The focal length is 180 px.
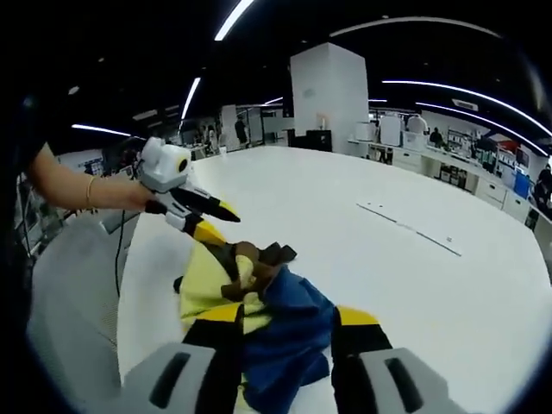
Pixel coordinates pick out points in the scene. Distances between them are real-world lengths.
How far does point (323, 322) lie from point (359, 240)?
0.704 ft

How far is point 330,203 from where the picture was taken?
0.467m

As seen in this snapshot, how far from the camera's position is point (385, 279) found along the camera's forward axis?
231 millimetres

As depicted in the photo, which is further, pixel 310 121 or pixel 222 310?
pixel 310 121

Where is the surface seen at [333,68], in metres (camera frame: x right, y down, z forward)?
(0.692, -2.166, 1.823)

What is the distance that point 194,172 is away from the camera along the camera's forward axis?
965 mm

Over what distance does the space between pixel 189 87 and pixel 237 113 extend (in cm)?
195.1

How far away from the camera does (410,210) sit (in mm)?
408

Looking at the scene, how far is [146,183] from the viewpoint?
0.212 metres

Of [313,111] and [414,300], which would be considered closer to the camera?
[414,300]

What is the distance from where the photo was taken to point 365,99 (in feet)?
7.459

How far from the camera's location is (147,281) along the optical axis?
24.3cm

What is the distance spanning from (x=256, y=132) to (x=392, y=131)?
455.2 cm

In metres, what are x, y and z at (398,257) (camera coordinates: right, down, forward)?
(0.196, 0.062, 0.266)

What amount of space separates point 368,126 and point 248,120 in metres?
4.302

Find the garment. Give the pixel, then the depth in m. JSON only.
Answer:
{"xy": [260, 302], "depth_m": 0.154}

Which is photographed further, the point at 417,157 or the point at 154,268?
the point at 417,157

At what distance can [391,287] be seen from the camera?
0.215 m
